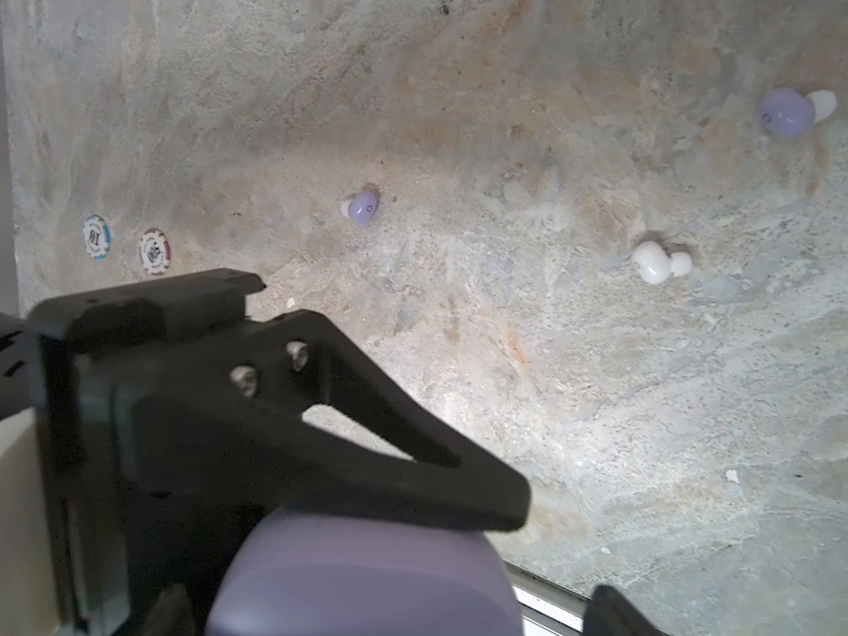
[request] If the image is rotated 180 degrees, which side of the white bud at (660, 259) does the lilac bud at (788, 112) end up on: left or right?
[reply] left
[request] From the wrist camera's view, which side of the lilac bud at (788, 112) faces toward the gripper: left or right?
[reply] left
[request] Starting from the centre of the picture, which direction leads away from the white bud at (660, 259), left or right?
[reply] left
